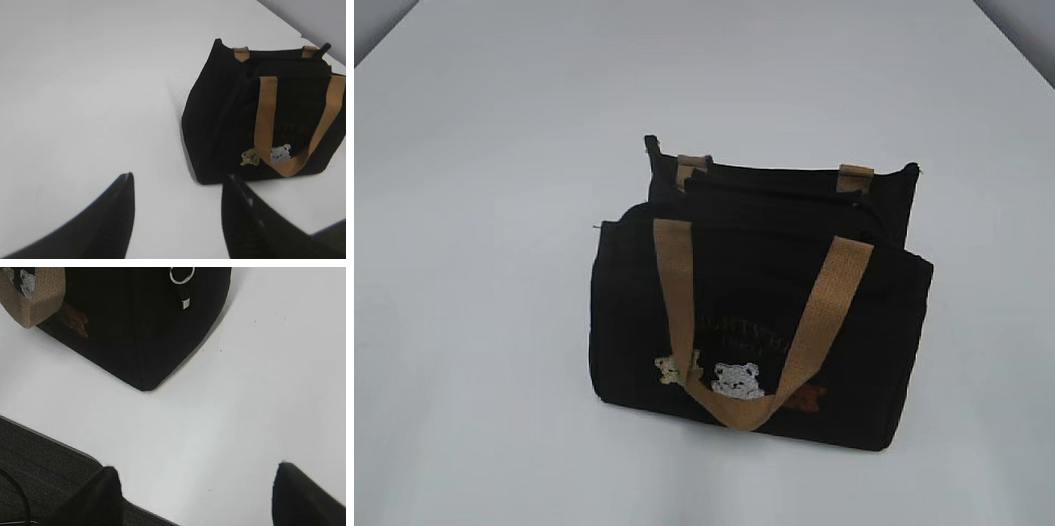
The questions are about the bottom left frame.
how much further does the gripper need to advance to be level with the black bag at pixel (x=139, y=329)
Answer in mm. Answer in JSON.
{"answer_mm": 227}
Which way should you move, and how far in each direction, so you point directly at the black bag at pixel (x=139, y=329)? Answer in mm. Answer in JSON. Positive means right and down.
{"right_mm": -51, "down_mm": -20}
